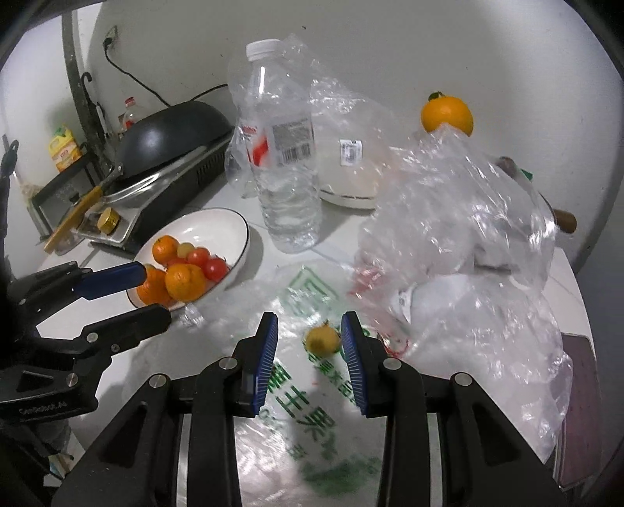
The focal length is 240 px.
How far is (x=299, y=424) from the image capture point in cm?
14.6

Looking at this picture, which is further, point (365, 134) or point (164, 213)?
point (164, 213)

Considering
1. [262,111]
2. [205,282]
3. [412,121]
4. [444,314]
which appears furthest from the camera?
[412,121]

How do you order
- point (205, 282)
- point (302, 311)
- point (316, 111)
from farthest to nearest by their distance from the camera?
point (316, 111), point (205, 282), point (302, 311)

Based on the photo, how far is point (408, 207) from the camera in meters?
0.157

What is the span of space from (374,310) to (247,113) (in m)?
0.193

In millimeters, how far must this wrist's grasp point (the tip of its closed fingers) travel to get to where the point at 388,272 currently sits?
78

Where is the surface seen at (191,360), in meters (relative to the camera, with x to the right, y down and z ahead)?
(-0.110, 0.099, 0.191)

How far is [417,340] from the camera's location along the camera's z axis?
0.506 feet

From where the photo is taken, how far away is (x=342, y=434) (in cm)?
13.7

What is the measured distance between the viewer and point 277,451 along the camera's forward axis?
0.432 feet

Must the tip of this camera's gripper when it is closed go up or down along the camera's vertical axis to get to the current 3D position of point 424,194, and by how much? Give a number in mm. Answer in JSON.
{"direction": "up", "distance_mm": 78}

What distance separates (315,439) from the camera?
0.449 feet

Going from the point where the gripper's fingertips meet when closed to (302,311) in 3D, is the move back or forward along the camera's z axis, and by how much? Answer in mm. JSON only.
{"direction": "forward", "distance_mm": 81}

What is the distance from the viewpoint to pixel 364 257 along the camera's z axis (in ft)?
0.655

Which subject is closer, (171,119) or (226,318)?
(226,318)

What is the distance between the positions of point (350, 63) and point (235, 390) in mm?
541

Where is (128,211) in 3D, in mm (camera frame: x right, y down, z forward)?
(-270, -66, 282)

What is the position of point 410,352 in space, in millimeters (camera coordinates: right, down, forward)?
(75, 72, 156)

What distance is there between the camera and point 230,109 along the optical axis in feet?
1.716

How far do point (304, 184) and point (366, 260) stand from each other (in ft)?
0.307

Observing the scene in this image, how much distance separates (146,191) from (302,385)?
0.362 metres

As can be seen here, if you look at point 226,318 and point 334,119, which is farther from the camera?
point 334,119

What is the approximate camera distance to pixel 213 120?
423 mm

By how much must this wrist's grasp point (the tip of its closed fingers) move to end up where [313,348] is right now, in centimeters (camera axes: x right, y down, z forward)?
(0.3, 3.8, 5.2)

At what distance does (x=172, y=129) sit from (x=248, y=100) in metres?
0.304

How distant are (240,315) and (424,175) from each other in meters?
0.198
